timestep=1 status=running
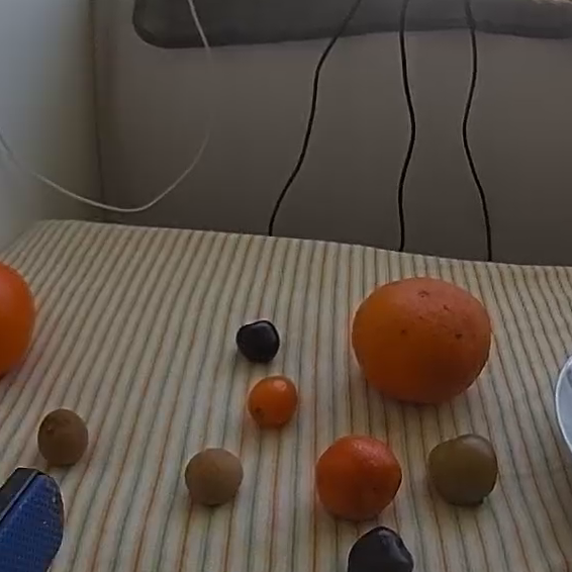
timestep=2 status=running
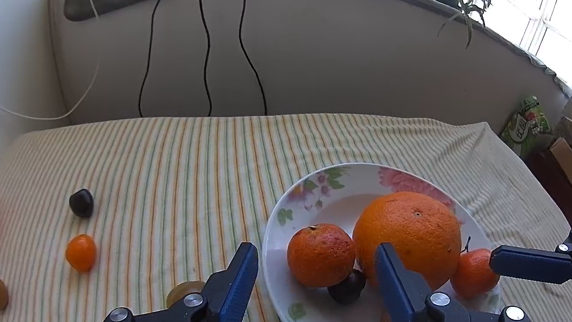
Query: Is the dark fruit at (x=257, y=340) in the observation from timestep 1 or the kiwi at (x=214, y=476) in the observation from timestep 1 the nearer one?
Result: The kiwi.
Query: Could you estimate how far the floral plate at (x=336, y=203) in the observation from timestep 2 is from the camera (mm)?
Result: Around 208 millimetres.
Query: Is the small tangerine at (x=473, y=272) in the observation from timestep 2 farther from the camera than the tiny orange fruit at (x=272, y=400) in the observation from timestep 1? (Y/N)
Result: N.
